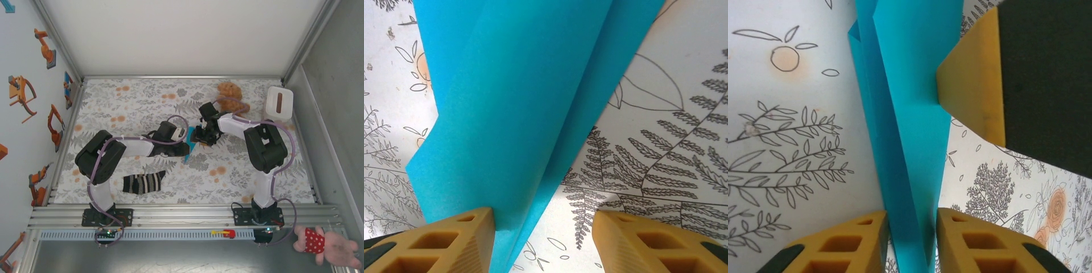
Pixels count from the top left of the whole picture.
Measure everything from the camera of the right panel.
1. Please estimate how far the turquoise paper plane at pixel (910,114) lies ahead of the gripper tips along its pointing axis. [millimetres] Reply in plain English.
Along the tool axis, the turquoise paper plane at pixel (910,114) sits beyond the tool tip by 11 millimetres.
